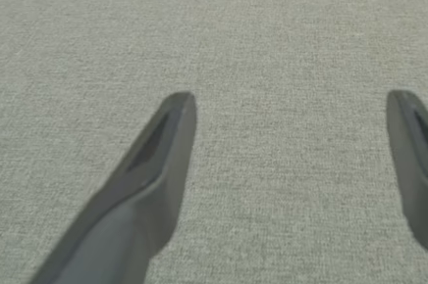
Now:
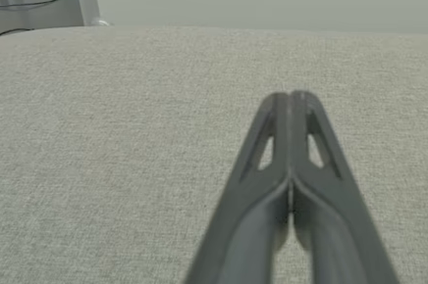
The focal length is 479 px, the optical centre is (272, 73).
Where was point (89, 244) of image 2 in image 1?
[52, 232]
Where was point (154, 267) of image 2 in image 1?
hidden
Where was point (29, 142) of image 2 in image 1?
out of view
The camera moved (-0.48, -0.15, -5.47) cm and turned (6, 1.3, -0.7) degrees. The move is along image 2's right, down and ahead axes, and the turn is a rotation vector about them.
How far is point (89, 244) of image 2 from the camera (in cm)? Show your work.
Same point in image 1: (52, 232)
Lens distortion: small
Corrected for the turn = (52, 232) rotated by (-6, -1.3, 0.7) degrees = (27, 289)
Shift in x = 27 - 89 = -62 px
Pixels from centre = 27 - 272 = -245 px
Depth = (focal length · move right - pixels from centre · move ahead) / shift = (479 · (-0.48) - (-245) · (-5.47)) / (-62) = (-229.92 - 1340.15) / (-62) = -1570.07 / (-62) = 25.3 cm
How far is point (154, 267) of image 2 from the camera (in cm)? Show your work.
Same point in image 1: hidden, so can't triangulate
Depth by eye ≈ 23.8 cm
